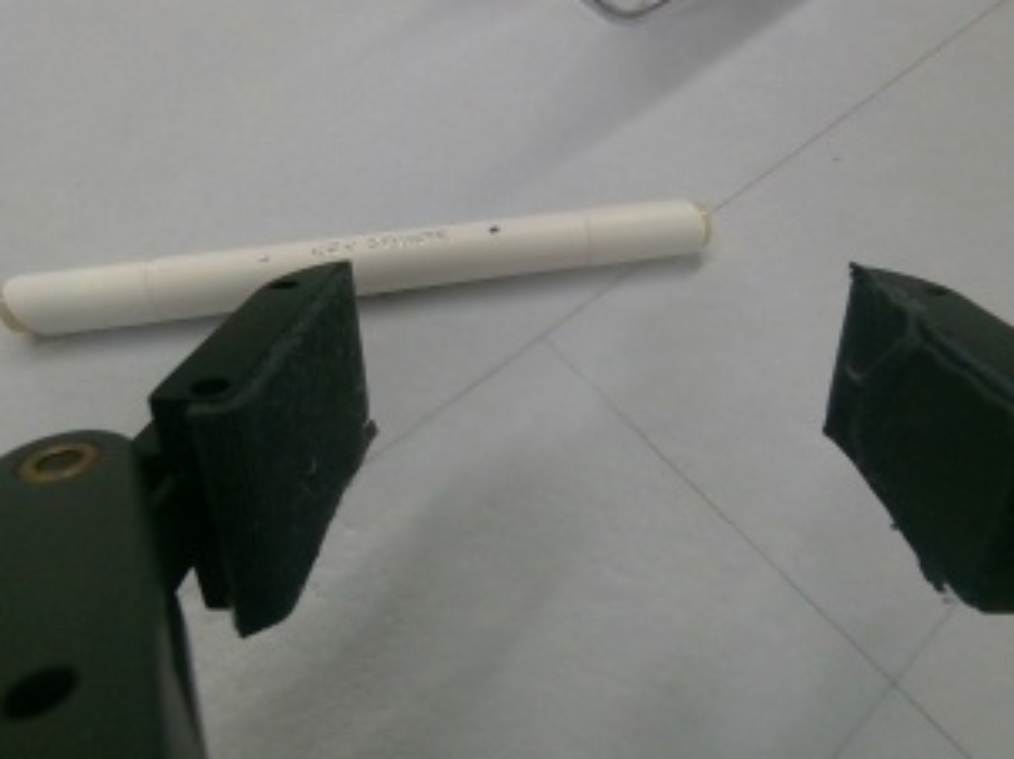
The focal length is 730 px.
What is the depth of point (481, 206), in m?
0.172
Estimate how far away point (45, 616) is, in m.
0.056
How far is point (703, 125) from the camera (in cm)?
18.9
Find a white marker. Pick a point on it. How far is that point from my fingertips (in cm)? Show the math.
Where the fingertips would meet: at (582, 351), depth ≈ 10.8 cm
White marker: at (186, 287), depth ≈ 14.6 cm
Ahead = object depth - fingertip depth = 14.6 - 10.8 = 3.8 cm
Right of the fingertips ≈ -7.8 cm
Down from the fingertips ≈ -1.5 cm
Distance = sqrt(ahead^2 + right^2 + down^2) = sqrt(3.8^2 + (-7.8)^2 + (-1.5)^2) = 8.8 cm
